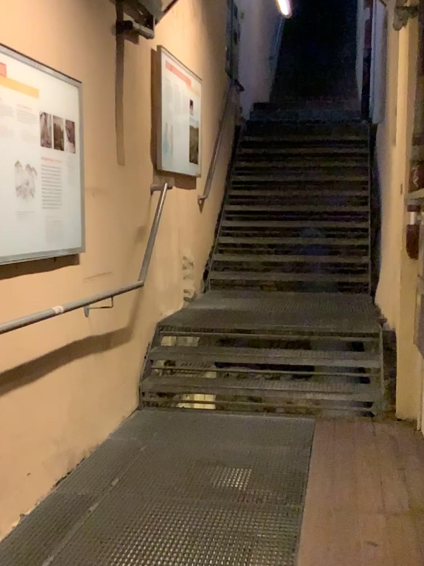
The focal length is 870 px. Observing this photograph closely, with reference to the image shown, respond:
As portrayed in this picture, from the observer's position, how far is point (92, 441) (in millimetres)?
4839

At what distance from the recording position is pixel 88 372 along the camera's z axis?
4.76 m

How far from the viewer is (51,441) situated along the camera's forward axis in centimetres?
423

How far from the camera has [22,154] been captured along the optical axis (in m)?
3.83

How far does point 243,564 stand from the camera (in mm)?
3243

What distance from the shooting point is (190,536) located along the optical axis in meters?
3.53

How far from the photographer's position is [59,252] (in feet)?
14.0

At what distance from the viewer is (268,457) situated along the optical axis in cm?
462

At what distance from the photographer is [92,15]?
193 inches
